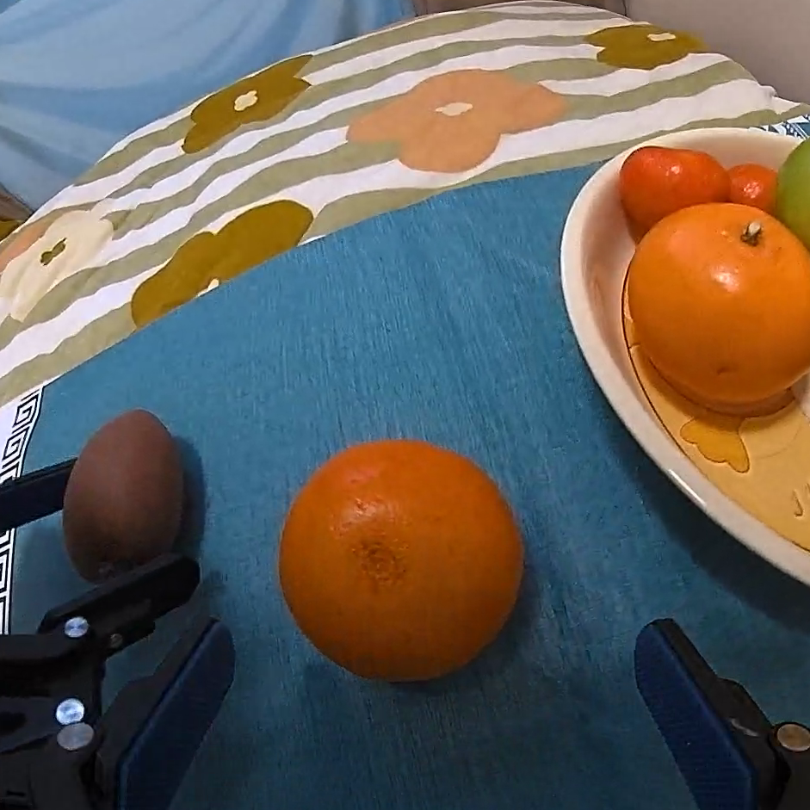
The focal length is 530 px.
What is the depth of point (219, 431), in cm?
19.0
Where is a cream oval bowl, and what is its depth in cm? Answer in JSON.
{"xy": [618, 398], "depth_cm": 12.0}
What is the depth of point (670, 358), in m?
0.13
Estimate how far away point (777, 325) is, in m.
0.11
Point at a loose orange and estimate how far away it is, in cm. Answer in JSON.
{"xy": [401, 560], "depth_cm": 10.7}
